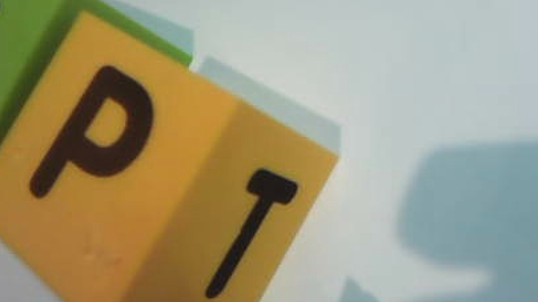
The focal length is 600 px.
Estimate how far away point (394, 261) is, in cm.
14.2
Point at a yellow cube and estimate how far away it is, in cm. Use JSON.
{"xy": [153, 196], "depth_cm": 11.4}
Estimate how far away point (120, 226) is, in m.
0.115
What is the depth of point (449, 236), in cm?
13.9
